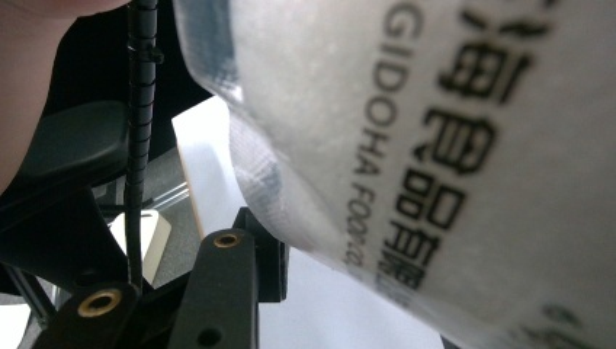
Operator: What's the range from the camera to the spot at pixel (x=114, y=156)? Reply in plain English.
Robot: The spot at pixel (x=114, y=156) sits about 22.1 centimeters away.
Operator: Find the distance between the spot at pixel (x=16, y=215) and the camera. Reply in plain English.
Robot: About 20.1 centimeters.
Operator: From the camera, how far is the spot at pixel (x=42, y=246)? Reply in plain English.
Robot: About 23.9 centimeters.
Operator: Would you say the spot at pixel (x=374, y=311) lies more than 13 centimeters from where the camera is? Yes or no?
Robot: yes
Operator: Tell me: the spot at pixel (x=228, y=185) or the spot at pixel (x=395, y=335), which is nearer the camera? Reply in plain English.
Robot: The spot at pixel (x=395, y=335) is nearer.
Operator: Depth of the spot at pixel (x=23, y=243) from the viewer? Reply in plain English.
Robot: Depth: 22.7 centimeters.
